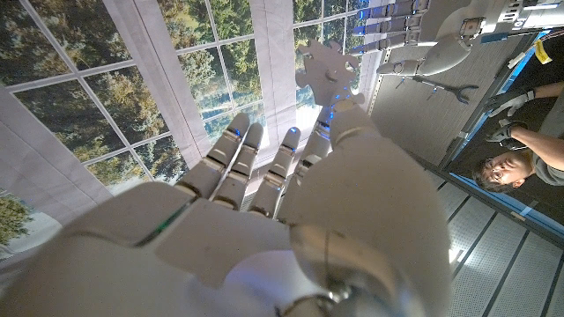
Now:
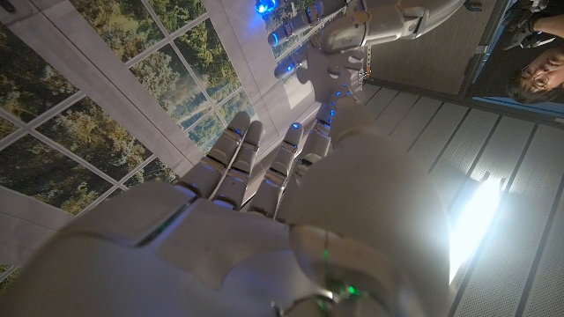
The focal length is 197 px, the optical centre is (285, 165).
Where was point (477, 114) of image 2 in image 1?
[451, 188]
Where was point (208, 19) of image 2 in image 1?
[253, 39]
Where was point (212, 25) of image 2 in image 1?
[255, 44]
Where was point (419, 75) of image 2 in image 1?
[409, 139]
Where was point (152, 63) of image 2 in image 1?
[197, 58]
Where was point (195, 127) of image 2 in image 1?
[212, 120]
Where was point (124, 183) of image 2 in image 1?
[135, 148]
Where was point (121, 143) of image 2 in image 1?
[146, 112]
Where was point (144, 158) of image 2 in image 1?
[160, 132]
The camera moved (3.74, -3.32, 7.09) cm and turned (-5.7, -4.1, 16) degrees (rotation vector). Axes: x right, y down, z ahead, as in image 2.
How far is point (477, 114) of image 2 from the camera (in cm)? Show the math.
Same point in image 1: (451, 188)
Lens distortion: small
With the camera's turn undone = (451, 188) rotated by (5.7, 4.1, -16) degrees = (475, 117)
Disparity in y = 117 - 114 = 3 px, too small to triangulate
Depth by eye ≈ 164.8 cm
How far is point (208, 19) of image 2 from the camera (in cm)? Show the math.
Same point in image 1: (253, 39)
Lens distortion: small, but non-square pixels can throw off triangulation
Depth by eye ≈ 51.3 cm
